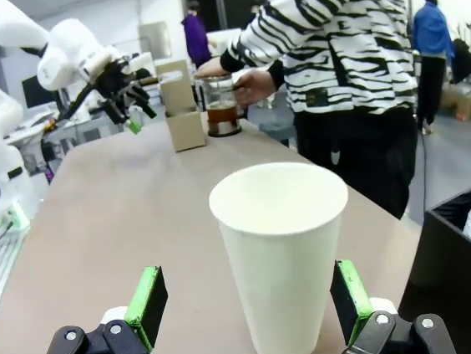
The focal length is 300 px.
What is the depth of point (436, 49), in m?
2.450
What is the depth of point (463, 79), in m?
3.130
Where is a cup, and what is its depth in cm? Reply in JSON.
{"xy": [281, 252], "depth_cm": 16.2}
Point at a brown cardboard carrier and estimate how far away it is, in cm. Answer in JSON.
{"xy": [184, 119], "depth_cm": 73.4}
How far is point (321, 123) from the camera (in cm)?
64.2
